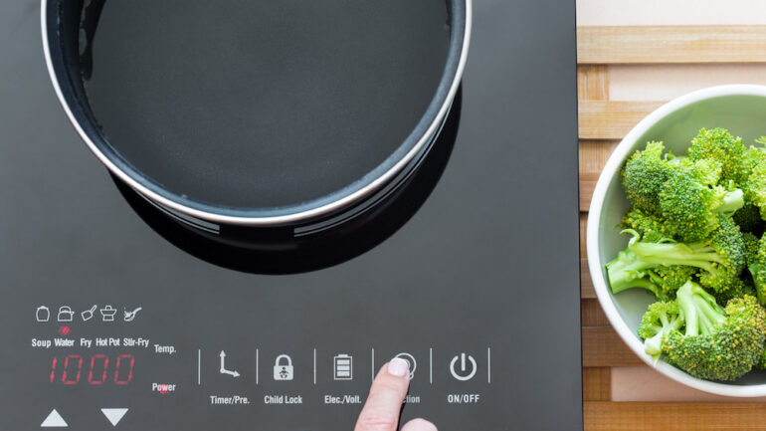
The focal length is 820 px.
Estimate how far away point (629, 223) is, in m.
0.414
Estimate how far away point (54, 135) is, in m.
0.385
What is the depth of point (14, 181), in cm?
38.2
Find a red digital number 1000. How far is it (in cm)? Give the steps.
Pixel: (95, 369)
Opposite edges: (51, 370), (132, 368)
Size in pixels = sqrt((132 - 51)^2 + (370 - 368)^2) = 81 px
True size ≈ 3.7 cm
Depth = focal length * true size / size in pixels = 820 * 3.7 / 81 = 37.5 cm
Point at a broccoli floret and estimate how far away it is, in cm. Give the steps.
Pixel: (697, 254)
Opposite edges: (627, 250), (744, 256)
Size in pixels = sqrt((744 - 627)^2 + (256 - 250)^2) = 117 px
True size ≈ 5.9 cm
Depth = focal length * true size / size in pixels = 820 * 5.9 / 117 = 41.4 cm
